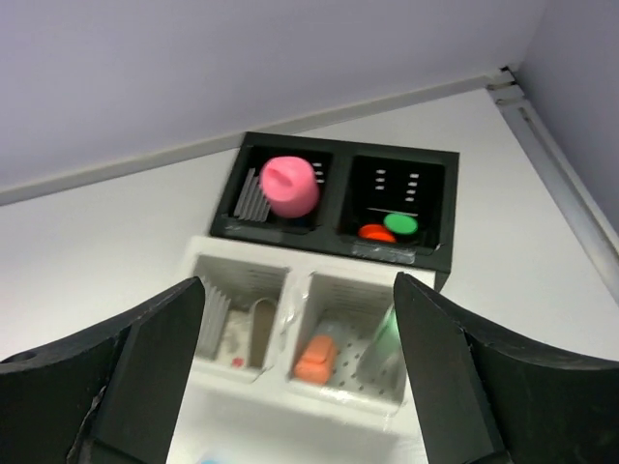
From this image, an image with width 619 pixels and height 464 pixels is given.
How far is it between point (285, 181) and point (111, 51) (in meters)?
0.28

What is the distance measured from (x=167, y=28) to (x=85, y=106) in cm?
15.1

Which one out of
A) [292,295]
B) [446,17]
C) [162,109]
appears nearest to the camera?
[292,295]

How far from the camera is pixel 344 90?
523 mm

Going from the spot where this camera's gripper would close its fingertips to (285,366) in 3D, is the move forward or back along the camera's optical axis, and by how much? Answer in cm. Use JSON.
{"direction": "forward", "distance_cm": 9.9}

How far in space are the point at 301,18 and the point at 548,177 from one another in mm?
343

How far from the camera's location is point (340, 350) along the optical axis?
0.900ft

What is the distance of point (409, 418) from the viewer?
0.23 m

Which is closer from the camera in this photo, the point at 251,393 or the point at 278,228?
the point at 251,393

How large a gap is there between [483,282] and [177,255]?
0.34 meters

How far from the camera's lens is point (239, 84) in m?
0.48

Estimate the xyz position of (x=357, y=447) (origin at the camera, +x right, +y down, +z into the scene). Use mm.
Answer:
(40, 187, 334)

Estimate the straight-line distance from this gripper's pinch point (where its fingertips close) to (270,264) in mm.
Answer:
134

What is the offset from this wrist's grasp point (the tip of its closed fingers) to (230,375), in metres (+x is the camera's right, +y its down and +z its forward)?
(-0.048, 0.073, 0.101)

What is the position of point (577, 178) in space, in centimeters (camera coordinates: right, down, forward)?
(31.8, -6.7, 45.1)

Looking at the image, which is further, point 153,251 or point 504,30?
point 504,30

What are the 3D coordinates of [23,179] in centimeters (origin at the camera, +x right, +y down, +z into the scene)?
(-41.3, -8.0, 54.2)

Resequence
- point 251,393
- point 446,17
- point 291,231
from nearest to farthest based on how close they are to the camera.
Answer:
1. point 251,393
2. point 291,231
3. point 446,17

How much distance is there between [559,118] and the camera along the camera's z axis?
48.0cm

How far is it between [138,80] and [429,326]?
18.31 inches

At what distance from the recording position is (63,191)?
1.668 ft

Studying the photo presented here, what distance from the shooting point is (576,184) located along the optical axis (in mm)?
447

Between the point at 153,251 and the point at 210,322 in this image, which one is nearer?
the point at 210,322

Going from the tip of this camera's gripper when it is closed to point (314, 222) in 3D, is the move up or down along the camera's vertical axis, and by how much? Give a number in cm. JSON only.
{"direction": "up", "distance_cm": 2.9}

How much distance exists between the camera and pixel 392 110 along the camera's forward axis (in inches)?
20.16

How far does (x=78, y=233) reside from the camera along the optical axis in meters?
0.47

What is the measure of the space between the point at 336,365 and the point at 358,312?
0.05 meters
